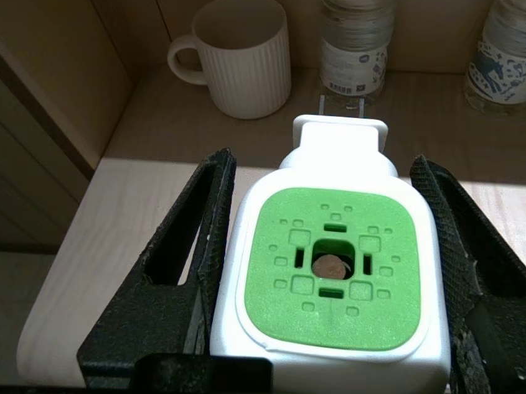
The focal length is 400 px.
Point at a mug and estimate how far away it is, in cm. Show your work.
Location: (238, 38)
Opposite edges: (196, 14), (290, 88)
Size in pixels = √((290 − 196)² + (88 − 14)²) = 120 px
Actual size ≈ 11.9 cm
Depth = focal length × actual size / size in pixels = 400 × 11.9 / 120 = 39.7 cm
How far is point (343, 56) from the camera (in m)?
0.38
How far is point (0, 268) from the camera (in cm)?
122.6
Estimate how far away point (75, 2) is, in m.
0.37
